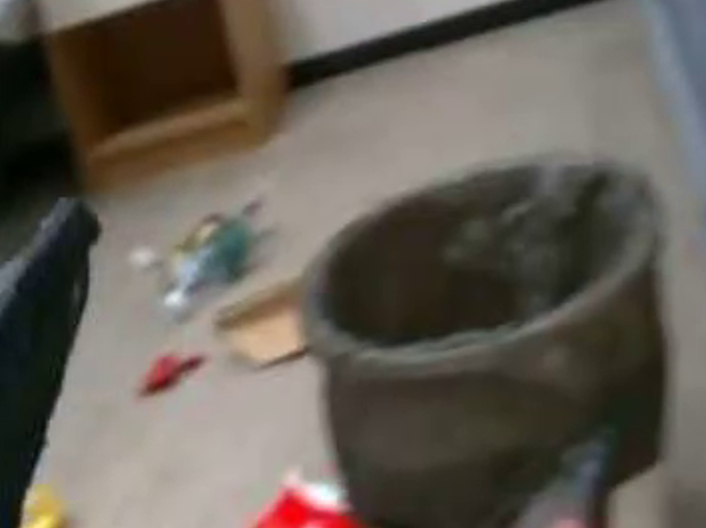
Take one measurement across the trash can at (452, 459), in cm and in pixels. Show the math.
Real size ≈ 20.5 cm
Edge pixels: (339, 465), (658, 449)
Apparent size = √((658 - 339)² + (465 - 449)²) = 319 px
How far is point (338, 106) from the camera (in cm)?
204.2
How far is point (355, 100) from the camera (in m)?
2.037
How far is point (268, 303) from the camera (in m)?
1.262
